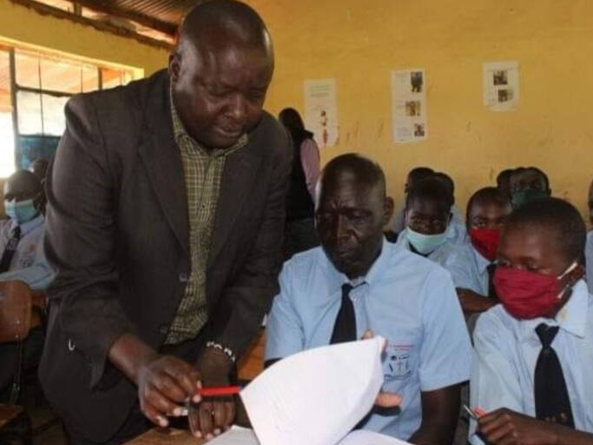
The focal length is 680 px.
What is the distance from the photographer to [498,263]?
5.58ft

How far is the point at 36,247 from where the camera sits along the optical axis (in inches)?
163

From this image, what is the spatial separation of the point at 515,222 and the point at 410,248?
161cm

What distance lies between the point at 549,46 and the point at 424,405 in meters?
4.96

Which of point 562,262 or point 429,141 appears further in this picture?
point 429,141

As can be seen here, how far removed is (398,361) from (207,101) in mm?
804

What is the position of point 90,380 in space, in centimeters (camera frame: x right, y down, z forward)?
(-45, 34, 151)

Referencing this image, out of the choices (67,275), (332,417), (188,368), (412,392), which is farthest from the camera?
(412,392)

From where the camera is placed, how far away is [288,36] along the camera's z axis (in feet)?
21.0

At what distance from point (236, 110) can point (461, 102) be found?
202 inches

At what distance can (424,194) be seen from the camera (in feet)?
10.6

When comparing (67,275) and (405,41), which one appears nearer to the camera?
(67,275)

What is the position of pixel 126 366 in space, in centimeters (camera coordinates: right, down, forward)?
(-31, 26, 127)

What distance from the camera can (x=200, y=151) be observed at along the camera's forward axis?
150cm

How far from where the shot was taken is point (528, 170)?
16.9 ft

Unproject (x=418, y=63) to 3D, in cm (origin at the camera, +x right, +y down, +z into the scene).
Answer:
(111, -145, 613)

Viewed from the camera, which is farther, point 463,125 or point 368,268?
point 463,125

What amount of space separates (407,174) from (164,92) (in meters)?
4.88

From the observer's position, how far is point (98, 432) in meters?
1.56

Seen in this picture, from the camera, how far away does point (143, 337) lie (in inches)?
59.2

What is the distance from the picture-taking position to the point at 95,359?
1.35 metres

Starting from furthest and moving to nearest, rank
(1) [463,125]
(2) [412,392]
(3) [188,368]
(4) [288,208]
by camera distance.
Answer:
(1) [463,125] → (4) [288,208] → (2) [412,392] → (3) [188,368]

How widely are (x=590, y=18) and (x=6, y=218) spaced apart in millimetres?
4883
